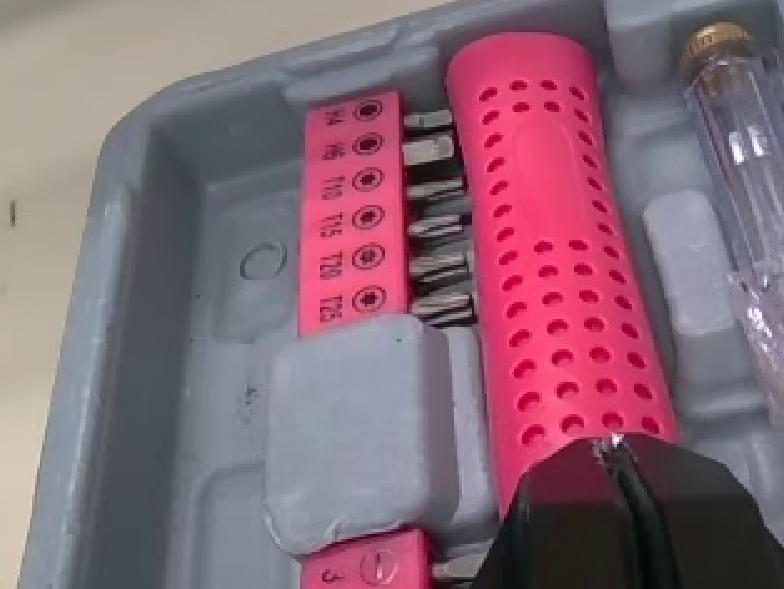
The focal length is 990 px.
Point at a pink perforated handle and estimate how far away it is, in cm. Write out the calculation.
Pixel: (548, 223)
Endpoints: (474, 277), (631, 257)
Size in pixels = sqrt((631 - 474)**2 + (277 - 257)**2) = 158 px
Actual size ~ 2.1 cm
Distance from the camera = focal length * actual size / size in pixels = 990 * 2.1 / 158 = 13.2 cm
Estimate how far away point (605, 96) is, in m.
0.156
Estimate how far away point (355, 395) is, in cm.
12.6
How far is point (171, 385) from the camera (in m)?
0.149
